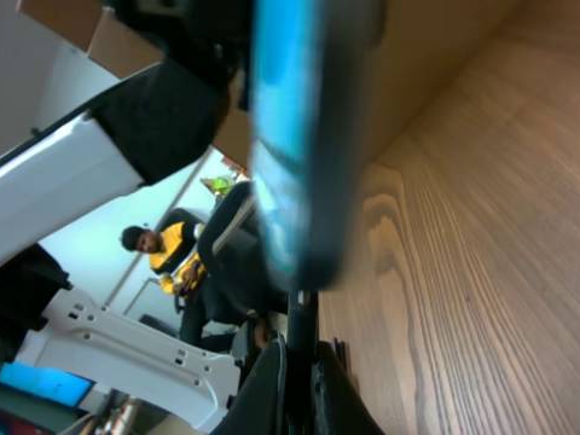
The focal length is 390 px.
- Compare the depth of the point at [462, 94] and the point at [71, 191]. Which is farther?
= point at [462, 94]
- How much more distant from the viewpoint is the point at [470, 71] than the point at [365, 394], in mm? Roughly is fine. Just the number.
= 203
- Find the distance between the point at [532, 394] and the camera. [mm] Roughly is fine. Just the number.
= 315
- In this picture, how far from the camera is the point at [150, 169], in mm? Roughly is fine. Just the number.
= 242
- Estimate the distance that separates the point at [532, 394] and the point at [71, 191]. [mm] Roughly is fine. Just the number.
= 383
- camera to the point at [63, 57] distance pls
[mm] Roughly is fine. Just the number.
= 2573
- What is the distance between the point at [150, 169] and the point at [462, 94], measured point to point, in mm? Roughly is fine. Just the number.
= 604
